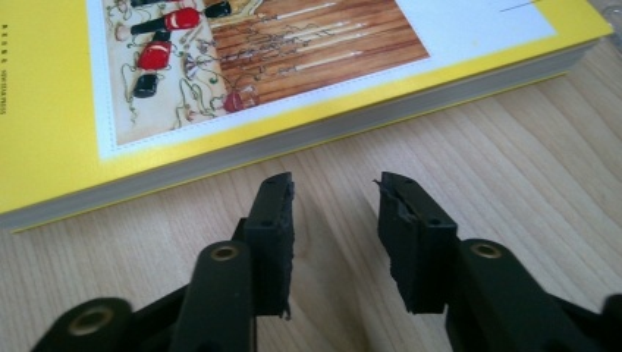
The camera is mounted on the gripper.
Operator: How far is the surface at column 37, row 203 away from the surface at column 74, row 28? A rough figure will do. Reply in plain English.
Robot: The straight-line distance between the surface at column 37, row 203 and the surface at column 74, row 28 is 70 millimeters.
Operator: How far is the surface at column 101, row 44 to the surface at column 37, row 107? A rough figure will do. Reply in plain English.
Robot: The direct distance between the surface at column 101, row 44 and the surface at column 37, row 107 works out to 32 millimeters.
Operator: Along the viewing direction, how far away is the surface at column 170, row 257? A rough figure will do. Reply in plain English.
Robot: Seen from the camera, the surface at column 170, row 257 lies at a depth of 107 millimeters.
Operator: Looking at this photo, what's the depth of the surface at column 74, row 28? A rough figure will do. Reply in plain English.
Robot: The surface at column 74, row 28 lies at roughly 123 millimeters from the camera.
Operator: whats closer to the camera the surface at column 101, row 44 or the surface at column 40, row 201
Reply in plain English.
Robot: Of the surface at column 101, row 44 and the surface at column 40, row 201, nearest the camera position is the surface at column 40, row 201.
